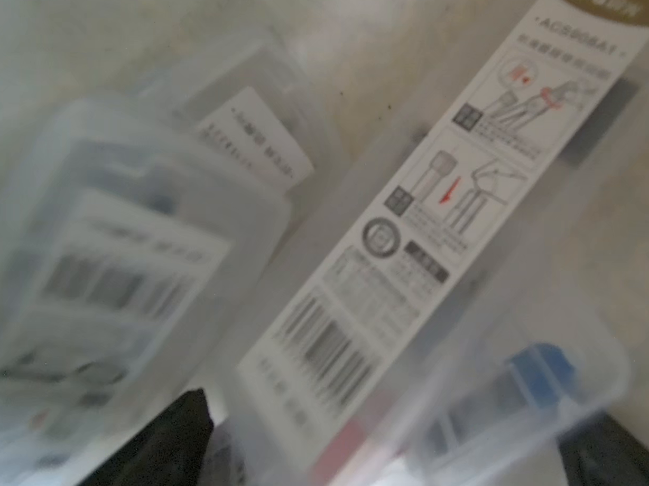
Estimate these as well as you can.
pixel (589, 396) depth (from camera)	95 mm.
pixel (497, 70) depth value	82 mm.
range pixel (454, 175) to pixel (350, 111)	42 mm.
pixel (497, 175) distance from lens	79 mm.
pixel (350, 111) distance from viewpoint	108 mm.
pixel (608, 403) z-depth	94 mm.
pixel (602, 407) depth estimate	94 mm.
